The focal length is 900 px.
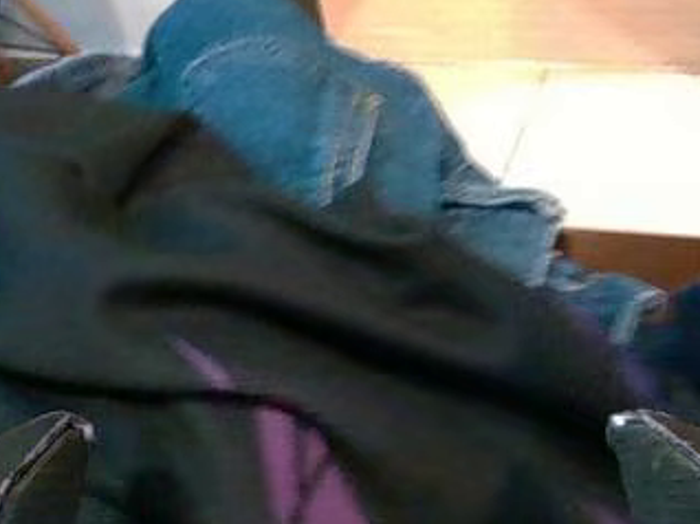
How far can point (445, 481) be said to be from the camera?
14.5cm

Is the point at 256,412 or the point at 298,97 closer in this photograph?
the point at 256,412

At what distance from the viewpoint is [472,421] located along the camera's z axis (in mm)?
152

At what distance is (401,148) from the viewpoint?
0.795 feet

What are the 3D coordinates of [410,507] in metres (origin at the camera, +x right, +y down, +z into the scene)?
(0.010, 0.039, 0.142)

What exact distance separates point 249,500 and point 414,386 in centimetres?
3.5

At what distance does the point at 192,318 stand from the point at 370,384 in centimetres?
3.3

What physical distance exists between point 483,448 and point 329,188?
0.091 metres

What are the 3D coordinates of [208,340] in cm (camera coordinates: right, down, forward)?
(-2.4, 1.3, 15.3)

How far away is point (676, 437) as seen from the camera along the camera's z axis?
10.0 centimetres

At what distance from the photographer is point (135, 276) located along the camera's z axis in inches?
6.18

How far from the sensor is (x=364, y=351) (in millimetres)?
148

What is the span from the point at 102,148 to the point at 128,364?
0.209ft

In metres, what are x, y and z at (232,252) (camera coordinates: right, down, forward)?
(-0.022, -0.002, 0.164)

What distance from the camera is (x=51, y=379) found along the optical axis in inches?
5.83

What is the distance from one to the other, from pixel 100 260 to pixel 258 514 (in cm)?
5.8

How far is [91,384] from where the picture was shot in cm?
14.5

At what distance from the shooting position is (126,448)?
14.0cm
